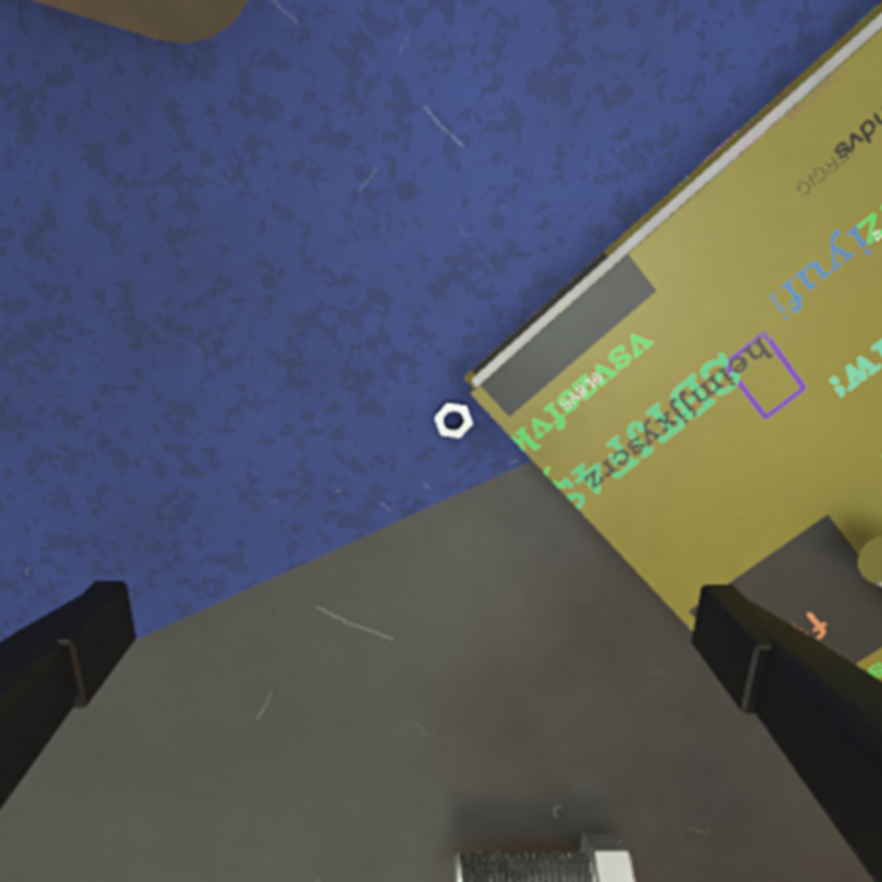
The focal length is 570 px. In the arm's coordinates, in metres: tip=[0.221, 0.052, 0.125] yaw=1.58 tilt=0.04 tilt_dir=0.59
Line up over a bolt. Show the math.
Bolt: pixel (557, 868)
Spot straight below the gripper: (407, 464)
Error right in the picture: about 0.059 m
Error up in the picture: about -0.168 m
Picture right, in the arm's axes = (cos(yaw), sin(yaw)) = (cos(1.58), sin(1.58)) = (-0.009, 1.000)
Picture up, in the arm's axes = (-sin(yaw), cos(yaw)) = (-1.000, -0.009)
Move = error right * picture right + error up * picture up = 0.059 * (-0.009, 1.000) + (-0.168) * (-1.000, -0.009) = (0.167, 0.061) m
New position = tip + move = (0.221, 0.052) + (0.167, 0.061) = (0.388, 0.113) m
Distance to move = sqrt(0.167^2 + 0.061^2) = 0.178 m
Lined up before moving (within 0.02 m)? 0.178 >= 0.02, so no
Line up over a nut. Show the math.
Nut: pixel (454, 429)
Spot straight below the gripper: (407, 464)
Error right in the picture: about 0.014 m
Error up in the picture: about 0.013 m
Picture right, in the arm's axes = (cos(yaw), sin(yaw)) = (cos(1.58), sin(1.58)) = (-0.009, 1.000)
Picture up, in the arm's axes = (-sin(yaw), cos(yaw)) = (-1.000, -0.009)
Move = error right * picture right + error up * picture up = 0.014 * (-0.009, 1.000) + 0.013 * (-1.000, -0.009) = (-0.013, 0.014) m
New position = tip + move = (0.221, 0.052) + (-0.013, 0.014) = (0.208, 0.066) m
Distance to move = sqrt((-0.013)^2 + 0.014^2) = 0.019 m
Lined up before moving (within 0.02 m)? 0.019 < 0.02, so yes
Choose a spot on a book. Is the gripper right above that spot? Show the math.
Book: pixel (796, 353)
Spot straight below the gripper: (407, 464)
Error right in the picture: about 0.100 m
Error up in the picture: about 0.039 m
Picture right, in the arm's axes = (cos(yaw), sin(yaw)) = (cos(1.58), sin(1.58)) = (-0.009, 1.000)
Picture up, in the arm's axes = (-sin(yaw), cos(yaw)) = (-1.000, -0.009)
Move = error right * picture right + error up * picture up = 0.100 * (-0.009, 1.000) + 0.039 * (-1.000, -0.009) = (-0.040, 0.100) m
New position = tip + move = (0.221, 0.052) + (-0.040, 0.100) = (0.181, 0.152) m
Distance to move = sqrt((-0.040)^2 + 0.100^2) = 0.108 m
Lined up (within 0.02 m)? 0.108 >= 0.02, so no
